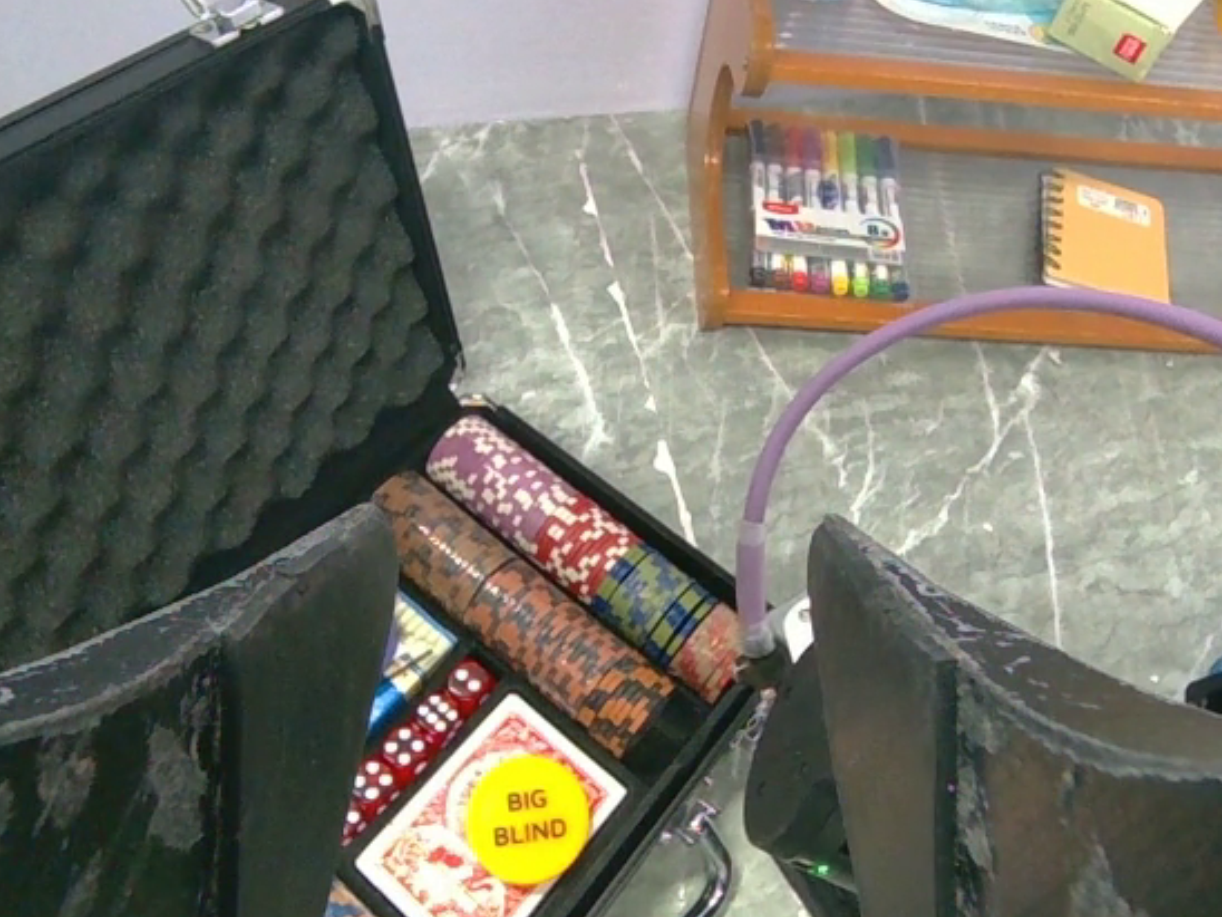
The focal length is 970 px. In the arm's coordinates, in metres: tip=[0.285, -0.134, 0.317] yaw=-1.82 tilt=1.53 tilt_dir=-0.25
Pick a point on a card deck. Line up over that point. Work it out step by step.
Card deck: at (447, 857)
Going straight down, the gripper lands at: (533, 886)
Error right in the image: about -0.034 m
Error up in the image: about 0.010 m
Image right, in the arm's axes = (cos(yaw), sin(yaw)) = (cos(-1.82), sin(-1.82)) = (-0.247, -0.969)
Image up, in the arm's axes = (-sin(yaw), cos(yaw)) = (0.969, -0.247)
Move = error right * image right + error up * image up = -0.034 * (-0.247, -0.969) + 0.010 * (0.969, -0.247) = (0.018, 0.030) m
Goal = tip + move = (0.285, -0.134) + (0.018, 0.030) = (0.303, -0.104) m
Length of the move = sqrt(0.018^2 + 0.030^2) = 0.035 m
Lined up before moving (within 0.02 m)? 0.035 >= 0.02, so no
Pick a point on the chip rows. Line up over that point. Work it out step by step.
Chip rows: at (558, 567)
Going straight down, the gripper lands at: (533, 886)
Error right in the image: about 0.001 m
Error up in the image: about 0.132 m
Image right, in the arm's axes = (cos(yaw), sin(yaw)) = (cos(-1.82), sin(-1.82)) = (-0.247, -0.969)
Image up, in the arm's axes = (-sin(yaw), cos(yaw)) = (0.969, -0.247)
Move = error right * image right + error up * image up = 0.001 * (-0.247, -0.969) + 0.132 * (0.969, -0.247) = (0.128, -0.034) m
Goal = tip + move = (0.285, -0.134) + (0.128, -0.034) = (0.413, -0.168) m
Length of the move = sqrt(0.128^2 + (-0.034)^2) = 0.132 m
Lined up before moving (within 0.02 m)? 0.132 >= 0.02, so no
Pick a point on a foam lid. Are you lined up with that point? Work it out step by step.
Foam lid: at (32, 389)
Going straight down, the gripper lands at: (533, 886)
Error right in the image: about -0.183 m
Error up in the image: about 0.122 m
Image right, in the arm's axes = (cos(yaw), sin(yaw)) = (cos(-1.82), sin(-1.82)) = (-0.247, -0.969)
Image up, in the arm's axes = (-sin(yaw), cos(yaw)) = (0.969, -0.247)
Move = error right * image right + error up * image up = -0.183 * (-0.247, -0.969) + 0.122 * (0.969, -0.247) = (0.163, 0.147) m
Goal = tip + move = (0.285, -0.134) + (0.163, 0.147) = (0.448, 0.013) m
Length of the move = sqrt(0.163^2 + 0.147^2) = 0.219 m
Lined up (within 0.02 m)? 0.219 >= 0.02, so no
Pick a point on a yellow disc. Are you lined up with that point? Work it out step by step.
Yellow disc: at (529, 817)
Going straight down, the gripper lands at: (533, 886)
Error right in the image: about -0.003 m
Error up in the image: about 0.025 m
Image right, in the arm's axes = (cos(yaw), sin(yaw)) = (cos(-1.82), sin(-1.82)) = (-0.247, -0.969)
Image up, in the arm's axes = (-sin(yaw), cos(yaw)) = (0.969, -0.247)
Move = error right * image right + error up * image up = -0.003 * (-0.247, -0.969) + 0.025 * (0.969, -0.247) = (0.025, -0.003) m
Goal = tip + move = (0.285, -0.134) + (0.025, -0.003) = (0.310, -0.137) m
Length of the move = sqrt(0.025^2 + (-0.003)^2) = 0.025 m
Lined up (within 0.02 m)? 0.025 >= 0.02, so no
